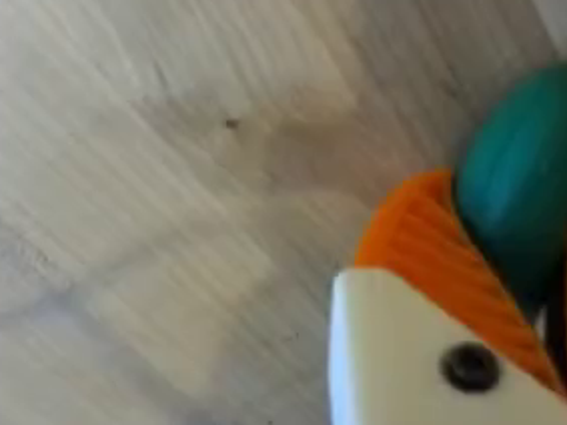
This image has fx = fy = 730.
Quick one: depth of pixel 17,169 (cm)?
around 18.7 cm
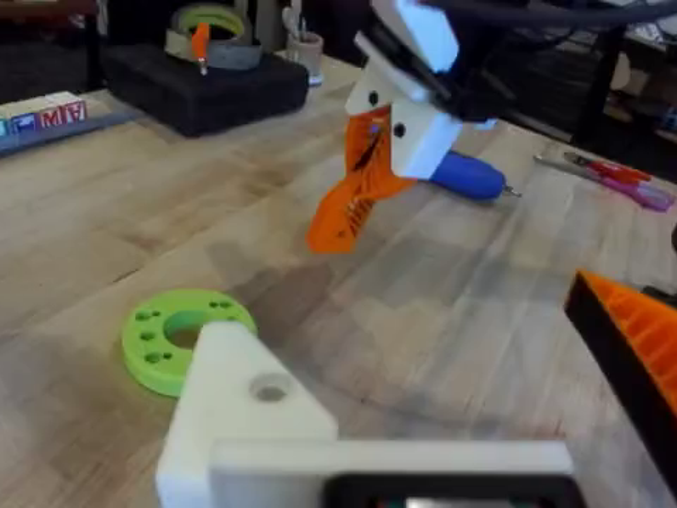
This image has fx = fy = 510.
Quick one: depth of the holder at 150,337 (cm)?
around 34.2 cm
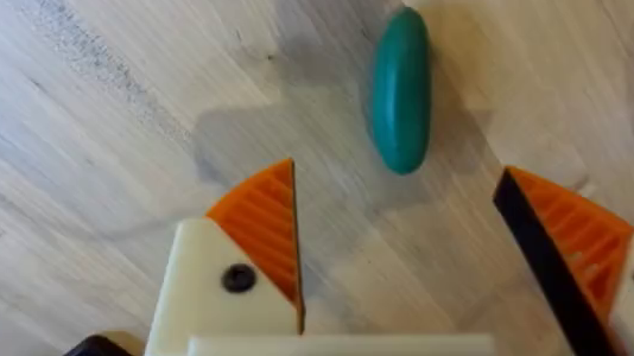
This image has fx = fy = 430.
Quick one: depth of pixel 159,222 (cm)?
around 26.6 cm
